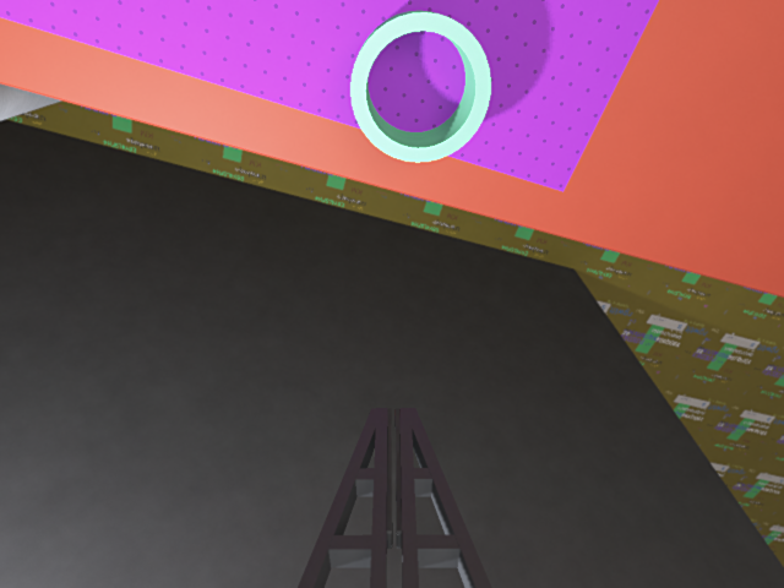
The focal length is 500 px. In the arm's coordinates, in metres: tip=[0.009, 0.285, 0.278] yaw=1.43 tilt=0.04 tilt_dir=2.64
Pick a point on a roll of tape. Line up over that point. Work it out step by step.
Roll of tape: at (458, 120)
Where the gripper would land: (386, 143)
Error right in the picture ~ 0.054 m
Error up in the picture ~ 0.012 m
Picture right, in the arm's axes = (cos(yaw), sin(yaw)) = (cos(1.43), sin(1.43)) = (0.140, 0.990)
Picture up, in the arm's axes = (-sin(yaw), cos(yaw)) = (-0.990, 0.140)
Move = error right * picture right + error up * picture up = 0.054 * (0.140, 0.990) + 0.012 * (-0.990, 0.140) = (-0.004, 0.055) m
Goal = tip + move = (0.009, 0.285) + (-0.004, 0.055) = (0.005, 0.340) m
Distance to move = sqrt((-0.004)**2 + 0.055**2) = 0.055 m
Lined up before the move (within 0.02 m)? 0.055 >= 0.02, so no
